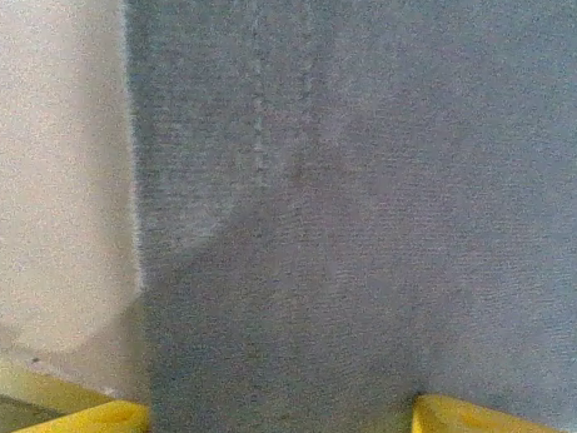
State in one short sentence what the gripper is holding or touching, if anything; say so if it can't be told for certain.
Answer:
The yellow fingers are apart at the bottom with grey-blue fabric between them, but it isn't clear whether they are touching it.
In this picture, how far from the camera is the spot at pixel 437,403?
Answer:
8.4 centimetres
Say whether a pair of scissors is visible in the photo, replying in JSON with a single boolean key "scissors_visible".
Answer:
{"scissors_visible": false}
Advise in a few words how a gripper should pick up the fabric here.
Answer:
Pinch an edge and lift gently.
